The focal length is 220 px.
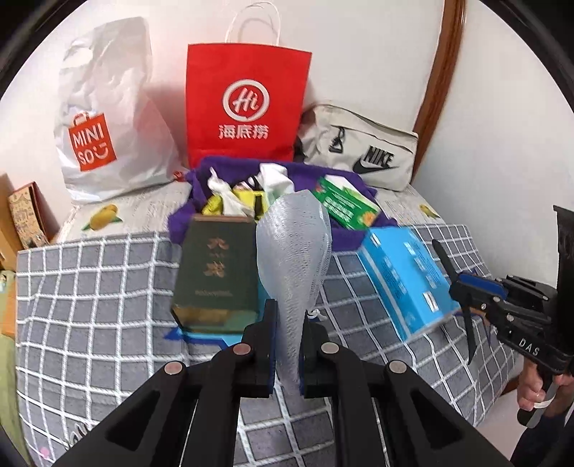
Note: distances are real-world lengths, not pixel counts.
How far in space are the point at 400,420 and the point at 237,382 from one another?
53 millimetres

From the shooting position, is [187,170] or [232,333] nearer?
[232,333]

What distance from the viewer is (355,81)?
17.79 inches

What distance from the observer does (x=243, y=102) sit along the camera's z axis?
0.336m

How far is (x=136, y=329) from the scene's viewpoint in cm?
18.9

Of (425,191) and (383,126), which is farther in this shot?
(425,191)

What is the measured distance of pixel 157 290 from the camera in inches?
8.81

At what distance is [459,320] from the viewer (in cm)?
25.8

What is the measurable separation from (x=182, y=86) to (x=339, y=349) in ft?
1.802

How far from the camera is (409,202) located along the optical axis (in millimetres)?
510

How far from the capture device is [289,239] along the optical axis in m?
0.110

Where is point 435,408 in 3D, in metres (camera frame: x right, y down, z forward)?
(0.047, 0.049, 0.042)

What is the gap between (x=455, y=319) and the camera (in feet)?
0.856

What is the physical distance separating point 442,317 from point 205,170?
441mm

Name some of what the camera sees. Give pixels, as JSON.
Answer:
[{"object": "white foam net sleeve", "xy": [295, 251]}]

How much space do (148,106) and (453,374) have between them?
61.0 centimetres

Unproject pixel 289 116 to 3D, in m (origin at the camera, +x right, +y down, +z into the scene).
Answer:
(0.012, -0.262, 0.378)

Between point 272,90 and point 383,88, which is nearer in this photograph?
point 272,90
